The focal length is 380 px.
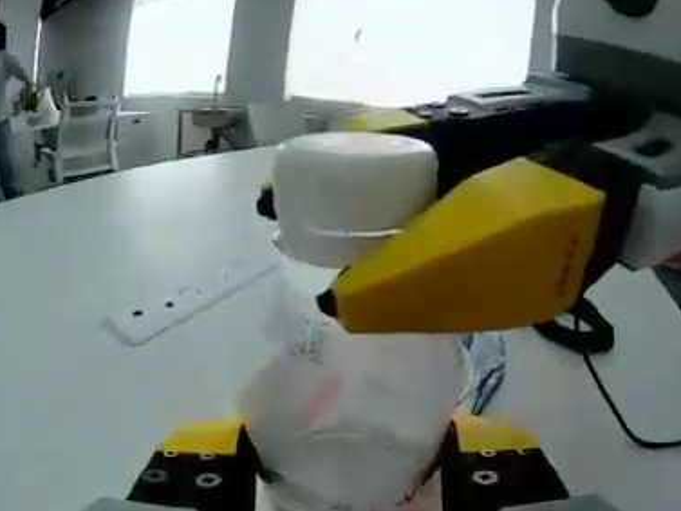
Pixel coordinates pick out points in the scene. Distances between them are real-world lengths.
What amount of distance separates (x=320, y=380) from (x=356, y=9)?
112.11 inches

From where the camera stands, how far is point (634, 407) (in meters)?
0.240

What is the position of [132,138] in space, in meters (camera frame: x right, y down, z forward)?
(-1.777, -0.993, 2.788)

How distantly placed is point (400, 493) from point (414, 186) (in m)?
0.077

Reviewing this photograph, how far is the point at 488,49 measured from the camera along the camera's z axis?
202.3 centimetres

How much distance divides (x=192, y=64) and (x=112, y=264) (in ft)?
11.245

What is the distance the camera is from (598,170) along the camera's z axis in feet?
0.215

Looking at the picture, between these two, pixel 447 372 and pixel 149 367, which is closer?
pixel 447 372

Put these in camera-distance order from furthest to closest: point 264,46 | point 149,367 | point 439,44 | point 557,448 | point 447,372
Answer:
point 264,46 → point 439,44 → point 149,367 → point 557,448 → point 447,372

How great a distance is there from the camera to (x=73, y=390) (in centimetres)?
20.8

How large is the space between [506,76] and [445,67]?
410 mm

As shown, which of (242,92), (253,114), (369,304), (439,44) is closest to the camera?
(369,304)

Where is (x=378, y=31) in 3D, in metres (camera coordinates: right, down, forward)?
(0.256, -1.550, 2.299)

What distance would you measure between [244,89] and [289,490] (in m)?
3.174

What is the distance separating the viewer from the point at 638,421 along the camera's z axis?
0.222 m

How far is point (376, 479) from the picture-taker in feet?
0.267

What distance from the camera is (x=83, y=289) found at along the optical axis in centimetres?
32.9

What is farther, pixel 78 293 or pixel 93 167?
pixel 93 167

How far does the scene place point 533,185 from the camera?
0.200 feet

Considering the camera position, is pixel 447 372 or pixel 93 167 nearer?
pixel 447 372

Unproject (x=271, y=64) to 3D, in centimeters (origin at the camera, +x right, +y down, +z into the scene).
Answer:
(-53.9, -148.1, 265.3)

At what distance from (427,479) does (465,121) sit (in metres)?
0.105

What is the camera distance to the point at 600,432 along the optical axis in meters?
0.219
